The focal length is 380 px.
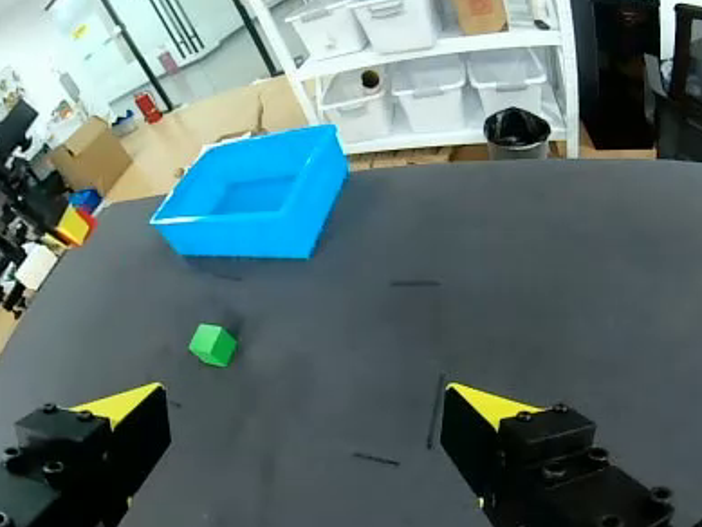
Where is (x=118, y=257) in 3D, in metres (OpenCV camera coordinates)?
(-0.398, -0.010, 0.570)

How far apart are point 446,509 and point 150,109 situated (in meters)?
4.423

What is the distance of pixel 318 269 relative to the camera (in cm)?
39.9

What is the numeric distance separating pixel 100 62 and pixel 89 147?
5.528 ft

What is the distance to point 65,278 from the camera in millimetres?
599

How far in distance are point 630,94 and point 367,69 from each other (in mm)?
1121

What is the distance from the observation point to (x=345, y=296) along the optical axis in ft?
1.191

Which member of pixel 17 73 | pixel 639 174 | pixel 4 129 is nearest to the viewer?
pixel 4 129

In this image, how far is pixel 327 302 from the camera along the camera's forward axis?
36.6cm

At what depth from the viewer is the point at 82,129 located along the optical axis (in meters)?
2.843

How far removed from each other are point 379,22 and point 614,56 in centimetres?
93.8

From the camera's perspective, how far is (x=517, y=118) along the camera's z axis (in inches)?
50.08

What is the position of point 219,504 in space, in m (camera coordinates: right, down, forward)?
(-0.104, 0.200, 0.255)

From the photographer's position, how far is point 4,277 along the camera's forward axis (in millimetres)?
2504

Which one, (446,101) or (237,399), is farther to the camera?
(446,101)

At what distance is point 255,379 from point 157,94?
4.378 meters

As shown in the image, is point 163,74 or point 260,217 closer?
point 260,217

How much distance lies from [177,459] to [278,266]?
0.234 metres

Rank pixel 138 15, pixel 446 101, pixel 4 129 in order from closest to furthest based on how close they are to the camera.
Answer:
pixel 4 129 → pixel 446 101 → pixel 138 15

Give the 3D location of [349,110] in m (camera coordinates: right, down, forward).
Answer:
(-0.001, -0.642, 1.523)

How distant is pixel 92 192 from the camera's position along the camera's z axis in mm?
2769

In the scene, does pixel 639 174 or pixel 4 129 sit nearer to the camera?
pixel 4 129

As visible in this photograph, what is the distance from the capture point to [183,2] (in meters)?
2.842
